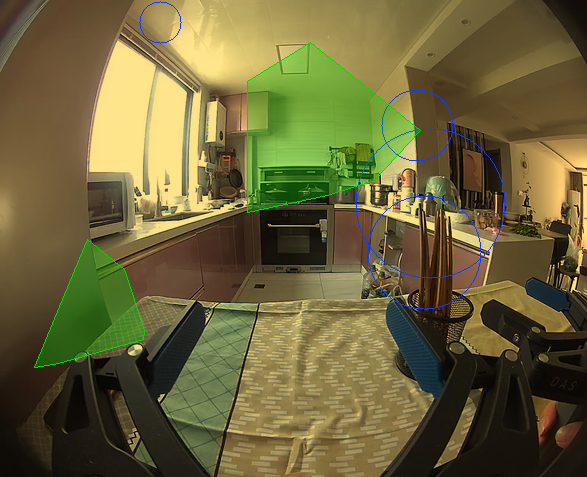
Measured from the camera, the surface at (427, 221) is 1.07 meters away.
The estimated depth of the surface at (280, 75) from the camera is 2.10 meters.
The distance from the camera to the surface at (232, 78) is 2.07 meters.
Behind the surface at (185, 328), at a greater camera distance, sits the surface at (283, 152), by 2.82 meters.
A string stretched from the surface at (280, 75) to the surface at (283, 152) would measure 1.06 meters.
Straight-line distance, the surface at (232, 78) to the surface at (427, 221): 2.48 meters.
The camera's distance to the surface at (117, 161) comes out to 1.15 meters.
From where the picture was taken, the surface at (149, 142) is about 1.51 meters away.
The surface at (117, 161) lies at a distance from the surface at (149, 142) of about 0.46 meters.
